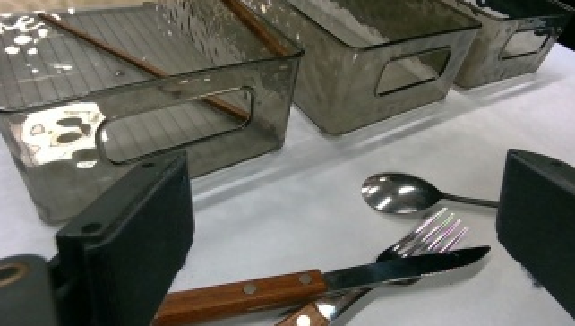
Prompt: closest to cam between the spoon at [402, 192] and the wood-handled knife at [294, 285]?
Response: The wood-handled knife.

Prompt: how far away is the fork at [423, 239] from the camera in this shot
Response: Approximately 234 mm.

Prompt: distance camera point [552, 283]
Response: Approximately 79 mm.

